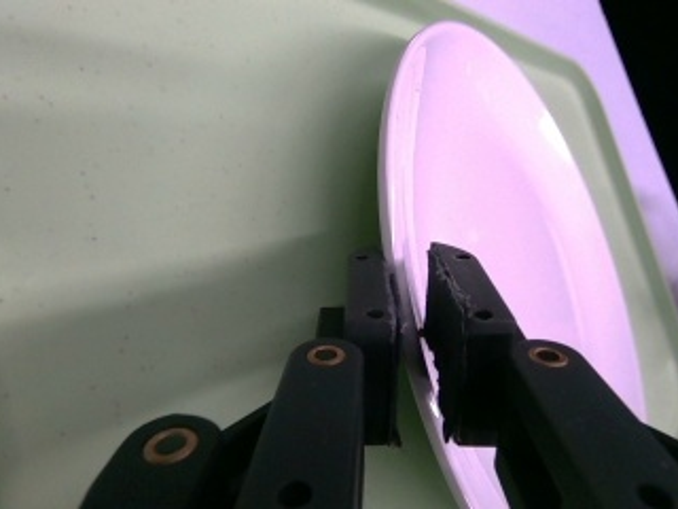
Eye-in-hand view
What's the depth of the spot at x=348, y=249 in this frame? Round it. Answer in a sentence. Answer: From the lens, the spot at x=348, y=249 is about 14 cm away.
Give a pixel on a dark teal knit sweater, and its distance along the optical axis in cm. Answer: I can't answer that: there isn't a dark teal knit sweater in the photo.
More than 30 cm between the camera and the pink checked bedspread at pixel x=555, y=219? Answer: I can't find the pink checked bedspread in this picture.
